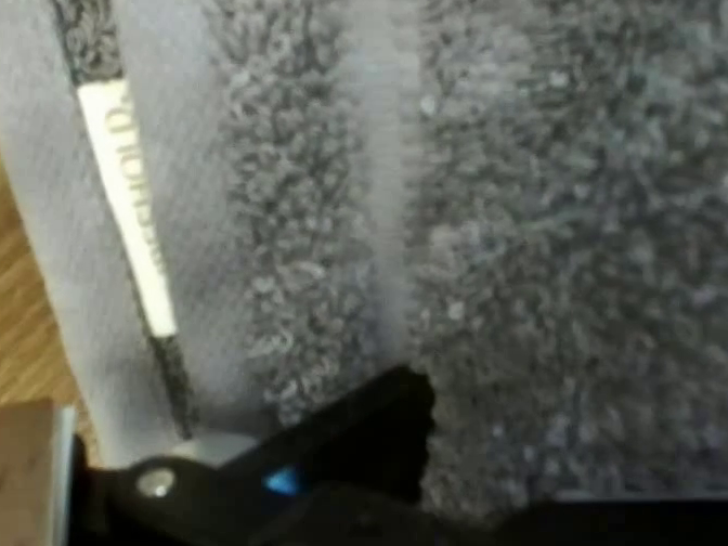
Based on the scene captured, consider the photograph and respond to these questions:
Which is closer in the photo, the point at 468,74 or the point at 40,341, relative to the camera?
the point at 468,74

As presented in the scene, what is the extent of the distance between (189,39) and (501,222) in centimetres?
5.2

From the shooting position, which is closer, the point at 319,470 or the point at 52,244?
the point at 319,470

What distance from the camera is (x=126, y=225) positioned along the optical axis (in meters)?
0.129

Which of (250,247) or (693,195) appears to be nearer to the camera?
(693,195)

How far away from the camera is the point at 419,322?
12.1cm

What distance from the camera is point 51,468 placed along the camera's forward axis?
3.59 inches

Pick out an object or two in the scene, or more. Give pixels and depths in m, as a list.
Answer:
- pale label [126, 207]: 0.128 m

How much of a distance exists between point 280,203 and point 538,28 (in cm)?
4.7

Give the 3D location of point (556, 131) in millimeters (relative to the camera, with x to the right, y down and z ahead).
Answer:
(24, -18, 98)

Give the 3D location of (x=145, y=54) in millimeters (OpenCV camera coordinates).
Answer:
(-31, -32, 117)

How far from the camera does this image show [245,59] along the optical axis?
0.376 feet

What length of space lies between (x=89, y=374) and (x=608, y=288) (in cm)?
8.7

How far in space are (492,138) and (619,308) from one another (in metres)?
0.029

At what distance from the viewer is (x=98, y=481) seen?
9.9 centimetres

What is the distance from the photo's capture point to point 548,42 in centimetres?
9.7

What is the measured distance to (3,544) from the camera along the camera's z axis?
0.085m

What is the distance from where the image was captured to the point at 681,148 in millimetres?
82
